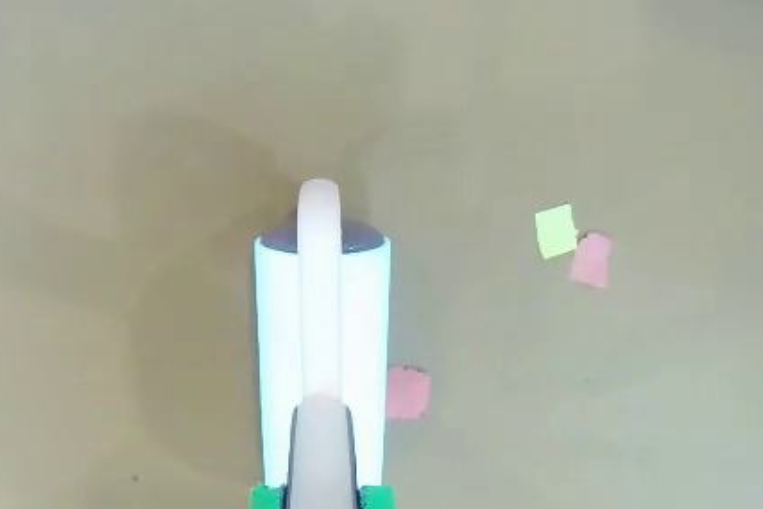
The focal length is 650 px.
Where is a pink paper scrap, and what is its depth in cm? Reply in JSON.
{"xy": [407, 391], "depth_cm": 26.6}
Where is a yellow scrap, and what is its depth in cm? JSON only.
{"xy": [557, 230], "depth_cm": 25.5}
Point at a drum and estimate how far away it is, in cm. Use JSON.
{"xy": [278, 343], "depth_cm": 19.6}
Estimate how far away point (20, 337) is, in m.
0.222
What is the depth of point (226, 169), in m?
0.218
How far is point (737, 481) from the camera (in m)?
0.352
